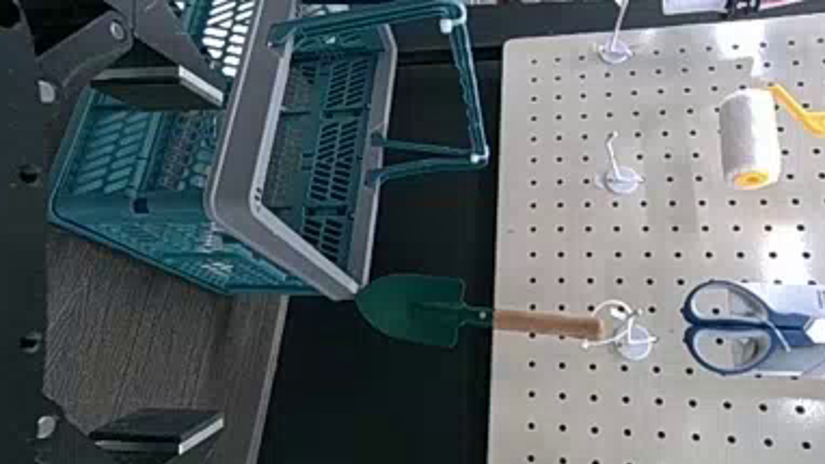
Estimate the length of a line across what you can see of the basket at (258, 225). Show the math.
Physical size ≈ 33.1 cm
Edge pixels: (62, 147), (487, 152)
Size in pixels = sqrt((487 - 62)^2 + (152 - 147)^2) = 425 px
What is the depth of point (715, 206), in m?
0.49
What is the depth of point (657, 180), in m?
0.51
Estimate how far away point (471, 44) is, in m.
0.65
